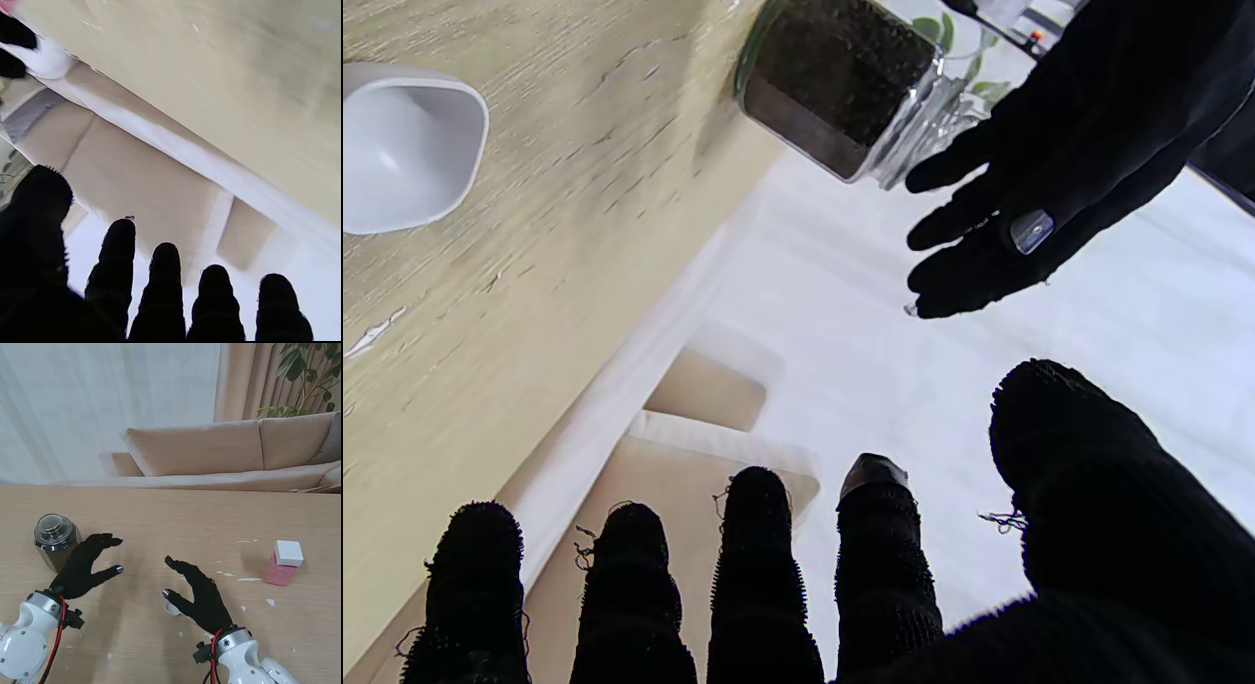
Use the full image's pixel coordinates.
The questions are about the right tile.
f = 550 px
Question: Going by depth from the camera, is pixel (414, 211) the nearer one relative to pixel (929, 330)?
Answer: Yes.

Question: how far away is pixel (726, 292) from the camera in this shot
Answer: 0.693 m.

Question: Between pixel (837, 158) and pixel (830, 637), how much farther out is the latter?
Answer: 0.128 m.

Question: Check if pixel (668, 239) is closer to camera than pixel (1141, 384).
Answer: Yes.

